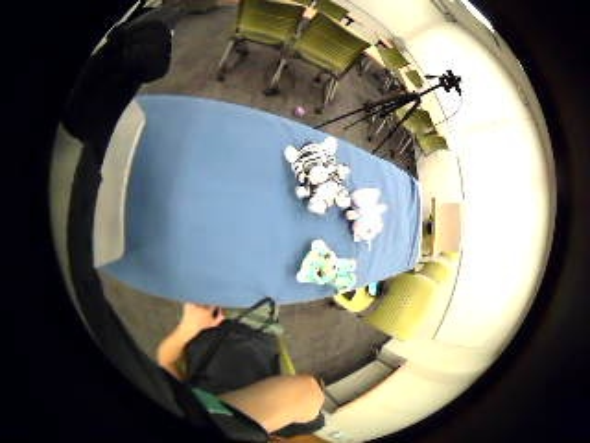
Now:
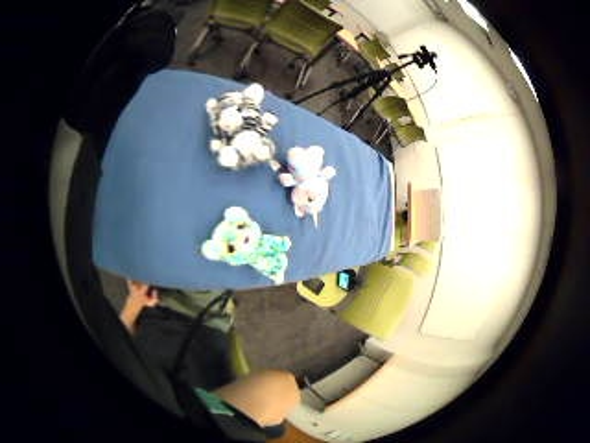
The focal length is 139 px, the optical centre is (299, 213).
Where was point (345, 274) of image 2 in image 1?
[375, 282]
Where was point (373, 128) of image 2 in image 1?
[397, 137]
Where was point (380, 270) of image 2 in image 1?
[404, 278]
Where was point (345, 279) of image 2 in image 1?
[373, 286]
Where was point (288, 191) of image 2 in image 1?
[350, 223]
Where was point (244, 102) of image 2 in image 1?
[328, 159]
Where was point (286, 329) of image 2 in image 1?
[311, 332]
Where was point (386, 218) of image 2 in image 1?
[415, 235]
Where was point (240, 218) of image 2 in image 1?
[323, 249]
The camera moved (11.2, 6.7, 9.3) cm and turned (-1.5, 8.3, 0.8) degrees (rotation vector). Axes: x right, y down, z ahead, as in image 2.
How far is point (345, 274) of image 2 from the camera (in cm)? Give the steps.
Same point in image 1: (375, 282)
Lens distortion: too large to triangulate
Depth by eye: about 87.0 cm
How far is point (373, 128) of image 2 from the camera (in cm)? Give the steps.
Same point in image 1: (397, 137)
Lens distortion: too large to triangulate
Depth by eye: about 195.3 cm
